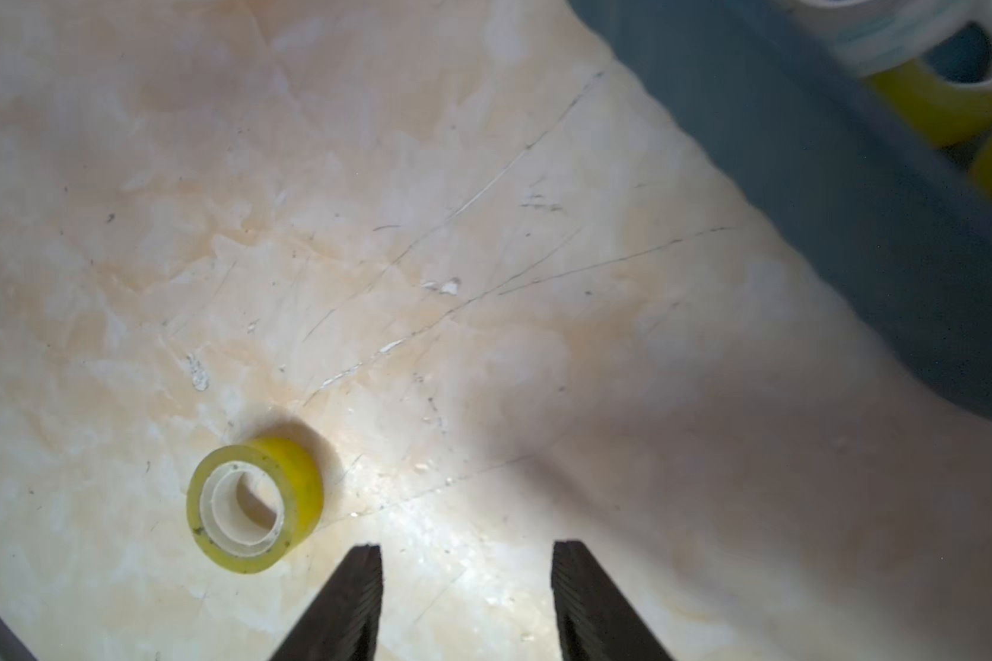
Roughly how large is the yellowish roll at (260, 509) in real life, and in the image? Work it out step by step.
Actual size ≈ 4.6 cm
Opposite edges: (215, 451), (291, 548)
Apparent size = √((291 − 215)² + (548 − 451)²) = 123 px
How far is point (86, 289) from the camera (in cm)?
19.0
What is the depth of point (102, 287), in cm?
18.8
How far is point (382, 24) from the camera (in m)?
0.16
